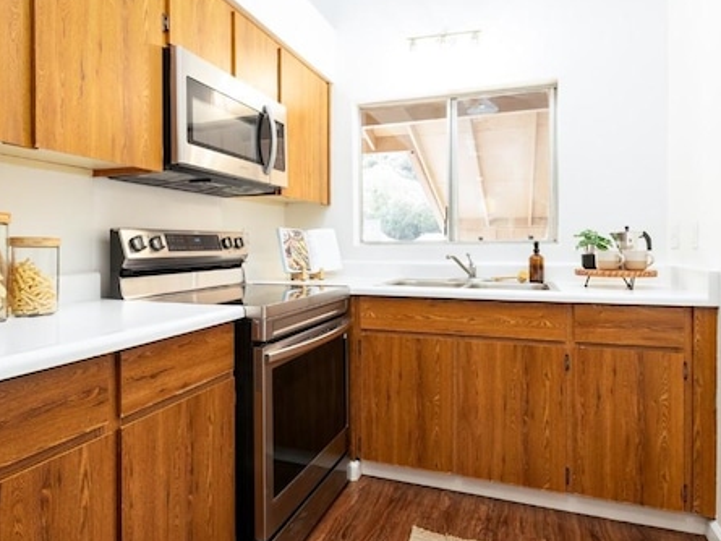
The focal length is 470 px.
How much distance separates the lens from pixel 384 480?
7.52ft

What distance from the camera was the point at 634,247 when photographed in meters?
2.16

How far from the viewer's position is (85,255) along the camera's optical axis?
5.58 feet

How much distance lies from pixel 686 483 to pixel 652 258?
97 cm

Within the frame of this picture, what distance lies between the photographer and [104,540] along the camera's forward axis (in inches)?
41.9

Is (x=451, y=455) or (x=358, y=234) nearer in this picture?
(x=451, y=455)

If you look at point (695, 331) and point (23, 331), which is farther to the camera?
point (695, 331)

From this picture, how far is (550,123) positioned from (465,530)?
209 cm

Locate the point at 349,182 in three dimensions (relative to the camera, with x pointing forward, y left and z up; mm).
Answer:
(2924, 70, 556)

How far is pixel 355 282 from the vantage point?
8.61ft

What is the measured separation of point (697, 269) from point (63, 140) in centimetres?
226

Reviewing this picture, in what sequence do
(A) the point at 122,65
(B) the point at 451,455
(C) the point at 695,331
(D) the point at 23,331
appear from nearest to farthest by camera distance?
1. (D) the point at 23,331
2. (A) the point at 122,65
3. (C) the point at 695,331
4. (B) the point at 451,455

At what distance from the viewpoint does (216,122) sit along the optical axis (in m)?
1.80

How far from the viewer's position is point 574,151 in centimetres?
250

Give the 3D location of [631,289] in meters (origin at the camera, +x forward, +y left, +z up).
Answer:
(2.10, -1.20, -0.08)

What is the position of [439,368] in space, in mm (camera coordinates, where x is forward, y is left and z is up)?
(2137, -355, -433)

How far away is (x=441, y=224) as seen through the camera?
288 cm

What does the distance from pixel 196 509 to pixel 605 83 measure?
2.61 metres

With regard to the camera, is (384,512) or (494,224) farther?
(494,224)

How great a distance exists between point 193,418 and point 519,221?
2.12 meters

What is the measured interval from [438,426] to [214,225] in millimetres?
1439

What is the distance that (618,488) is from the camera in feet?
6.29

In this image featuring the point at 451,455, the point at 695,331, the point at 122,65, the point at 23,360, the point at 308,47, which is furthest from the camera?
the point at 308,47
